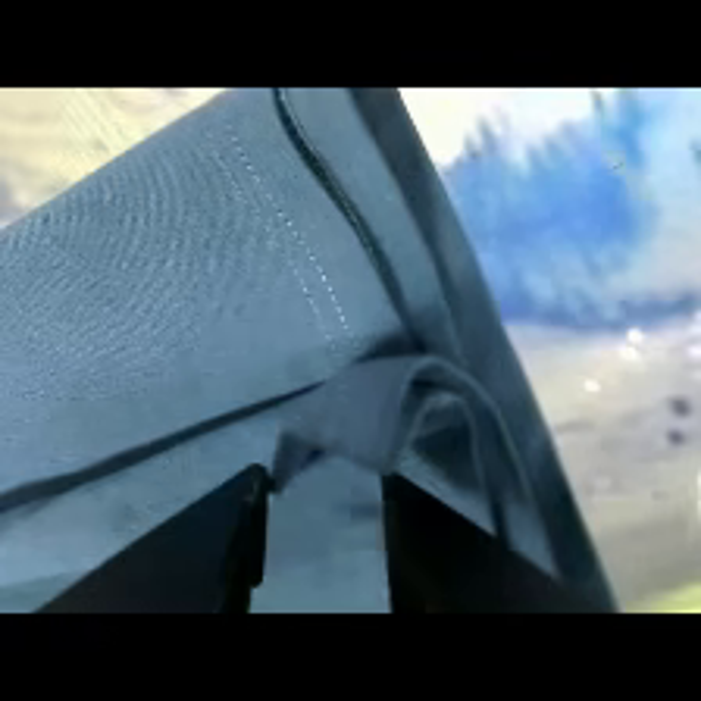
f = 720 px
The z-distance from the camera to the point at (x=386, y=530) is 0.15 metres.
Out of the point at (x=45, y=123) and the point at (x=517, y=226), the one further from the camera is the point at (x=45, y=123).
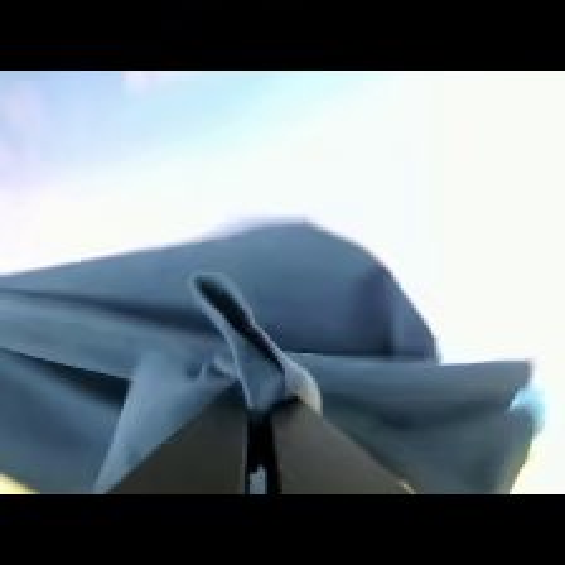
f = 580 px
The z-distance from the camera to the point at (x=296, y=417) is 0.13 metres.
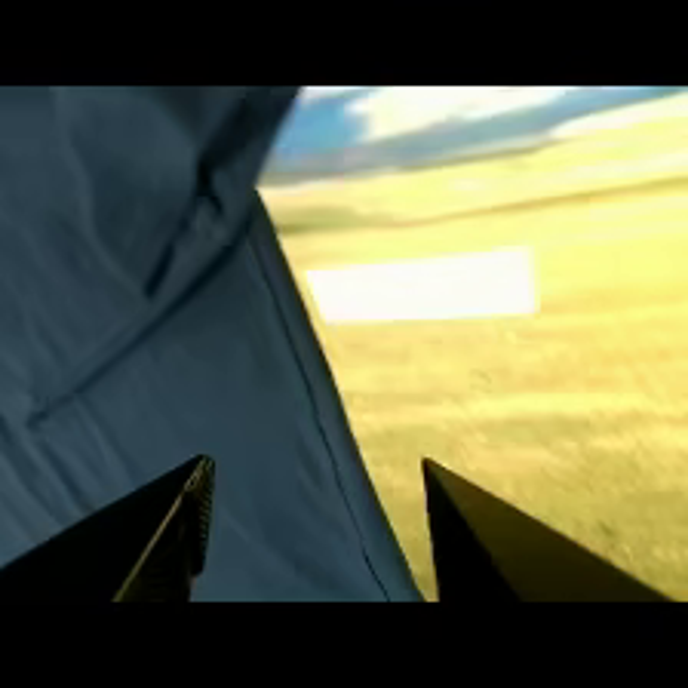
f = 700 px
The z-distance from the camera to the point at (x=551, y=228) is 0.25 metres.
